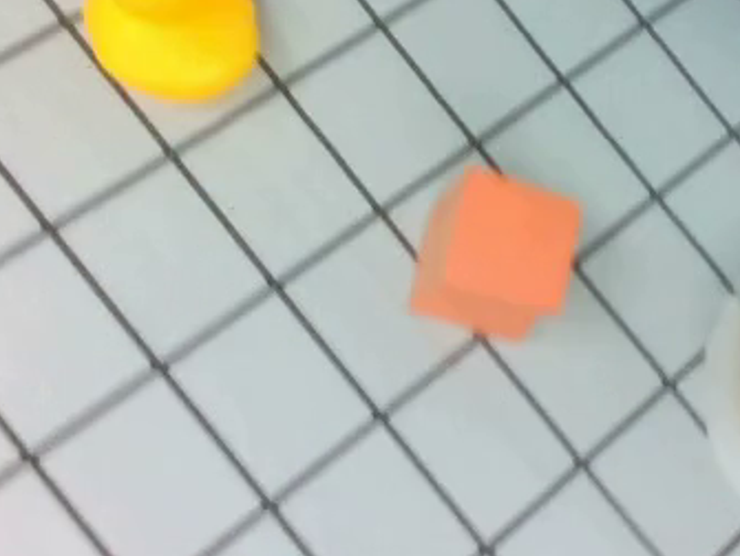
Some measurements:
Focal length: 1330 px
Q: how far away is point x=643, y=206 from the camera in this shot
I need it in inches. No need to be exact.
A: roughly 17 in
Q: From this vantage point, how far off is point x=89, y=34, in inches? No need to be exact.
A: roughly 15 in
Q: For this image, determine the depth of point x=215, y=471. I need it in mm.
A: roughly 366 mm
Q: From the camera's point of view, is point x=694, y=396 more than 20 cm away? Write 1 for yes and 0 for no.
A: 1
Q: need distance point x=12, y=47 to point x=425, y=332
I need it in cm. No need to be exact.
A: roughly 14 cm
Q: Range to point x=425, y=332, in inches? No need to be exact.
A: roughly 16 in
